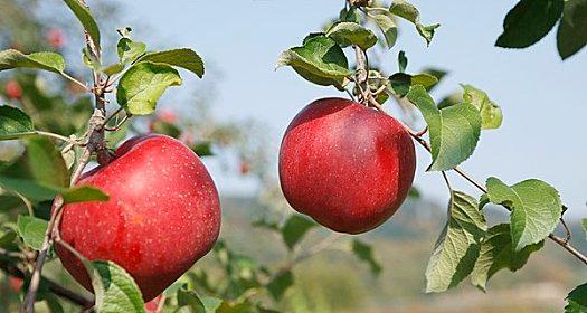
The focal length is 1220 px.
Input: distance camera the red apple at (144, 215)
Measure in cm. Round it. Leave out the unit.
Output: 61
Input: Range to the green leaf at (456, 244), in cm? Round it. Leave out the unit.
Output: 73
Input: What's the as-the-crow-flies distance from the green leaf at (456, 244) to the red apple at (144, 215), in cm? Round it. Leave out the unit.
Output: 21
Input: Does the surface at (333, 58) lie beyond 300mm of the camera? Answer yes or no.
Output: yes
